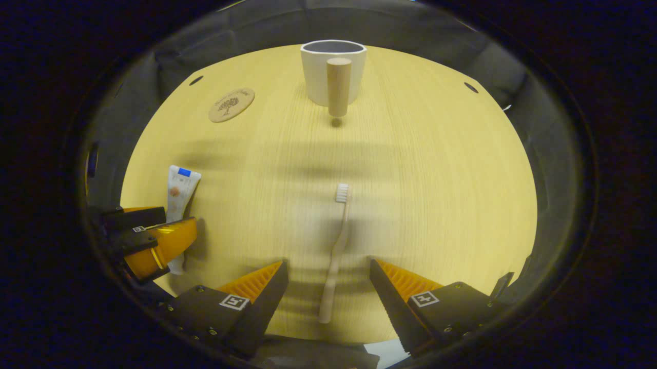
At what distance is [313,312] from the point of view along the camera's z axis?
0.128 metres
